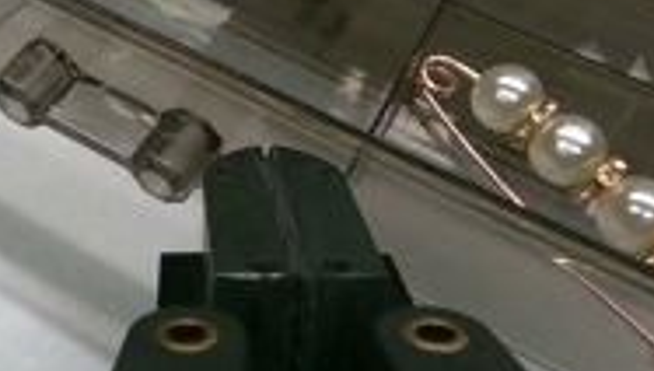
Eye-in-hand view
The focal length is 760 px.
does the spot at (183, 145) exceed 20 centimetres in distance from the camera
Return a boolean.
False
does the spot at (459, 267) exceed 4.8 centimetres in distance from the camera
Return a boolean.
True
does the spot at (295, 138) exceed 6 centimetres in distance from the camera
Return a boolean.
True
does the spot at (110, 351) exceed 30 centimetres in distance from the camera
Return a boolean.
False
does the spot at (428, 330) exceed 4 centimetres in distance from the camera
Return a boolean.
True
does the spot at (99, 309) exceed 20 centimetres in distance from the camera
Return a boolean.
False
